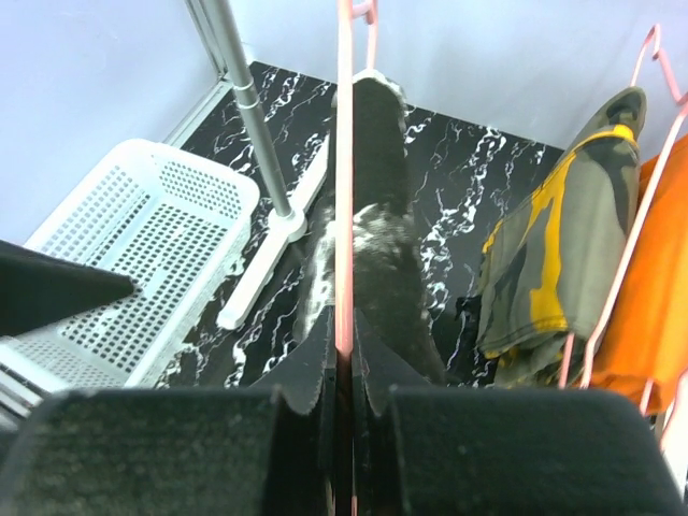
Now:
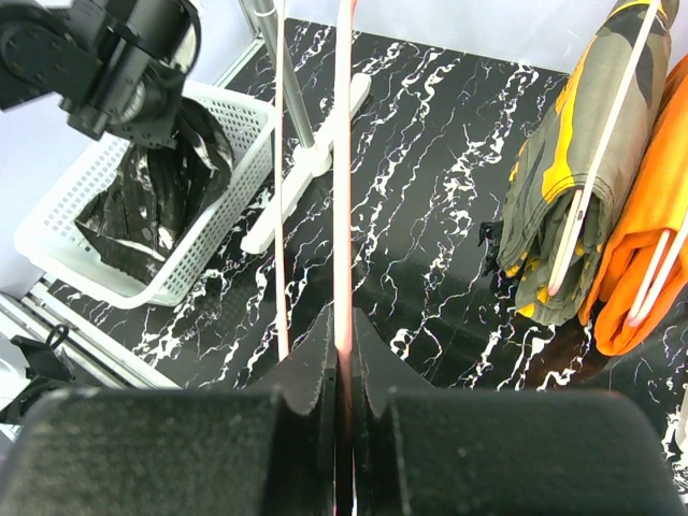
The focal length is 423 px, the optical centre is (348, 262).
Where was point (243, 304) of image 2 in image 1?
[222, 382]
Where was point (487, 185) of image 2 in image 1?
[462, 255]
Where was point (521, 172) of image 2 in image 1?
[498, 253]
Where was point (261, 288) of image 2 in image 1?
[240, 365]
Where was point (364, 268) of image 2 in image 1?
hidden
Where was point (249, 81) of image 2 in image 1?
[217, 130]
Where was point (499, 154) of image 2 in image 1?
[472, 223]
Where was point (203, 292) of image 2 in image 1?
[178, 369]
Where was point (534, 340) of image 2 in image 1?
hidden
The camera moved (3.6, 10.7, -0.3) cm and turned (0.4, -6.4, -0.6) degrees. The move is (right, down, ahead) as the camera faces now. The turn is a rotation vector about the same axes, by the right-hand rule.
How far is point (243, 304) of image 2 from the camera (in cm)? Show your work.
Same point in image 1: (222, 382)
Lens distortion: small
Corrected for the turn = (222, 382) rotated by (-0.4, 6.4, 0.6) degrees = (271, 381)
Disparity in y = 381 - 304 = 77 px
Pixels from centre = 381 - 262 = 119 px
Depth = (focal length * move down - pixels from centre * move ahead) / disparity = (423 * 10.7 - 119 * (-0.3)) / 77 = (4526.1 - (-35.7)) / 77 = 4561.8 / 77 = 59.2 cm
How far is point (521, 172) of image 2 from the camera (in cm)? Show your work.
Same point in image 1: (498, 253)
Lens distortion: small
Corrected for the turn = (498, 253) rotated by (-0.4, 6.4, 0.6) degrees = (554, 257)
Disparity in y = 257 - 172 = 85 px
Pixels from centre = 257 - 262 = -5 px
Depth = (focal length * move down - pixels from centre * move ahead) / disparity = (423 * 10.7 - (-5) * (-0.3)) / 85 = (4526.1 - 1.5) / 85 = 4524.6 / 85 = 53.2 cm
